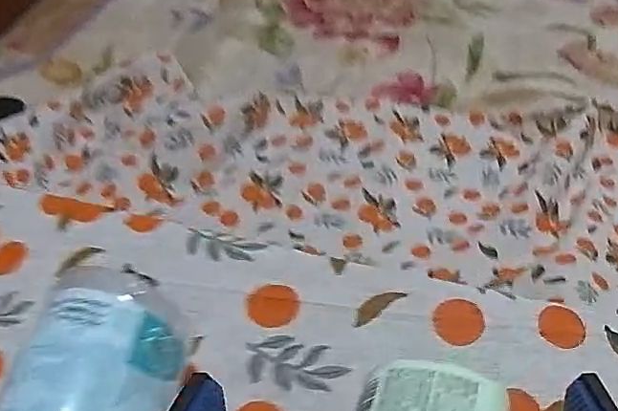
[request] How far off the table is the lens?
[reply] 19.0 cm.
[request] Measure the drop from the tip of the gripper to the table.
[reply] 7.1 cm.
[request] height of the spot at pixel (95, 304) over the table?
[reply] 5.4 cm.
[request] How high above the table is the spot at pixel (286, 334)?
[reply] 0.0 cm.
